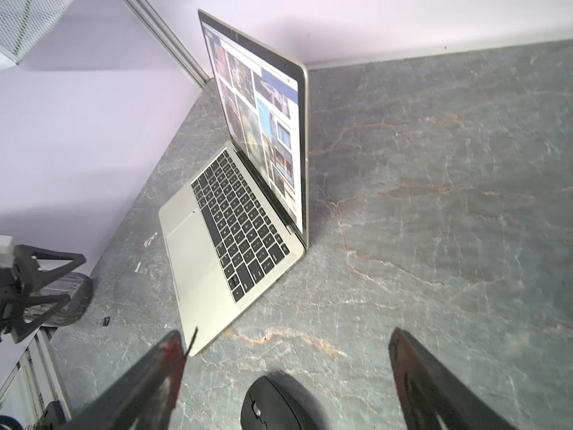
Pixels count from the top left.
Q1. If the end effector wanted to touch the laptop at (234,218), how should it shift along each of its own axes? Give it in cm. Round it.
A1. left 9 cm / down 11 cm / forward 29 cm

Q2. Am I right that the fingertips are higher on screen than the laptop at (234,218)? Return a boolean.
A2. false

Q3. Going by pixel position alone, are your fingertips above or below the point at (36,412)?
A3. above

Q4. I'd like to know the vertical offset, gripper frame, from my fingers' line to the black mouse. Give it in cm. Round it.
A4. down 19 cm

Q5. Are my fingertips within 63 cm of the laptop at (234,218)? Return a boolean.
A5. true

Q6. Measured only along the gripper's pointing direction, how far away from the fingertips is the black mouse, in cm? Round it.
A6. about 7 cm

